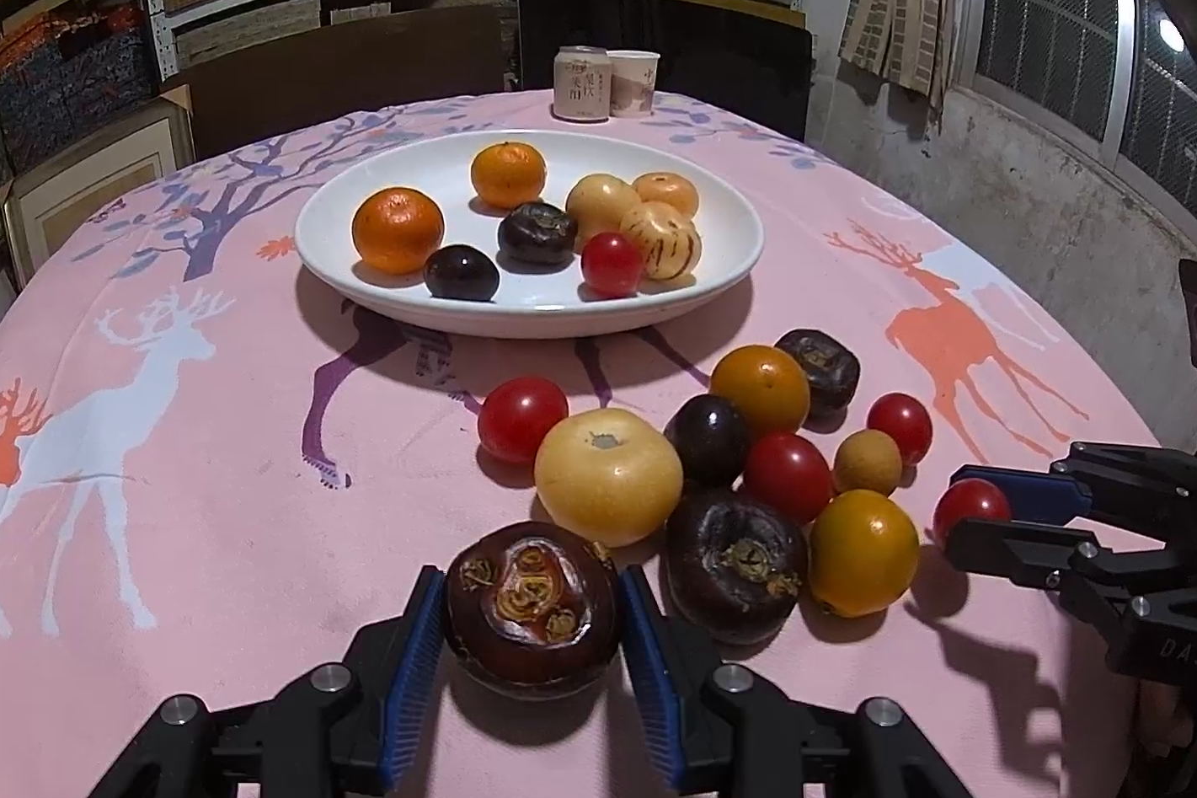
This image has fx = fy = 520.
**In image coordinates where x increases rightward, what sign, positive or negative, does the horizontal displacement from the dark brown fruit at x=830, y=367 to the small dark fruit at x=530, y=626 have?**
Negative.

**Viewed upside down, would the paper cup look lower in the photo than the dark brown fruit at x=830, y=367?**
Yes.

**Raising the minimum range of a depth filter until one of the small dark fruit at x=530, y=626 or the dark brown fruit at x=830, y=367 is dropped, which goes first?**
The small dark fruit.

